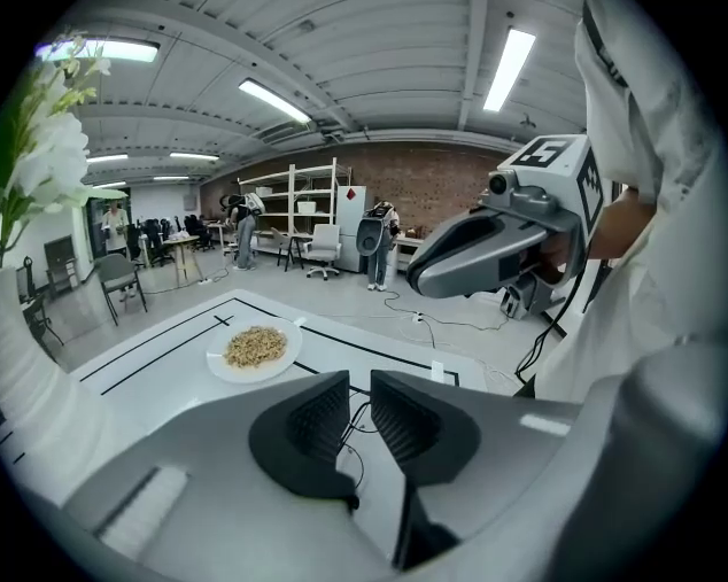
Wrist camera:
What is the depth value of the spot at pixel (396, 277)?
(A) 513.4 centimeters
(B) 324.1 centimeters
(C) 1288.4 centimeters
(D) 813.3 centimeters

(B) 324.1 centimeters

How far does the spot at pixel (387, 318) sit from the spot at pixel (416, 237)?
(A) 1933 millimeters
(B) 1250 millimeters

(A) 1933 millimeters

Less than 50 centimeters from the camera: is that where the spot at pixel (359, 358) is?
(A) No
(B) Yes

(B) Yes

